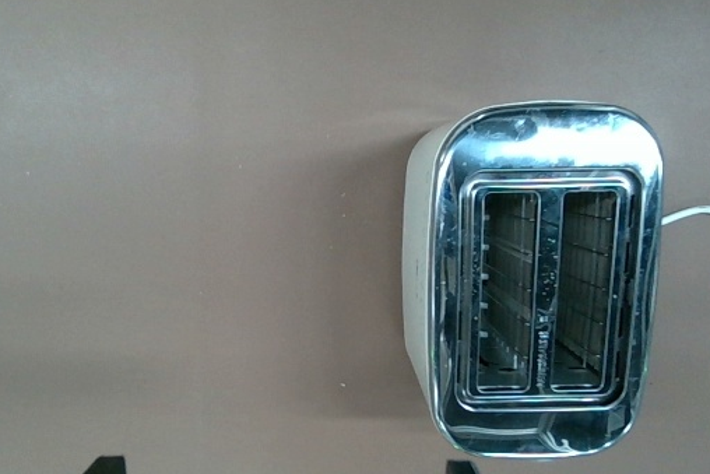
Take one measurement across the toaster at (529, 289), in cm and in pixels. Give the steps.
Real size: about 24.4 cm
Edges: (523, 456), (536, 102)
Size in pixels = sqrt((536 - 523)^2 + (456 - 102)^2) = 354 px
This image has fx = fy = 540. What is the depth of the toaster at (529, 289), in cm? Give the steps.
Distance = focal length * real size / size in pixels = 540 * 24.4 / 354 = 37.2 cm
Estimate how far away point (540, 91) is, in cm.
51.3
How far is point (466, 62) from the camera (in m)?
0.509
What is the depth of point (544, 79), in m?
0.511
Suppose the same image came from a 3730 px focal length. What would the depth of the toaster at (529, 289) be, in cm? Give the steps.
Distance = focal length * real size / size in pixels = 3730 * 24.4 / 354 = 257.1 cm
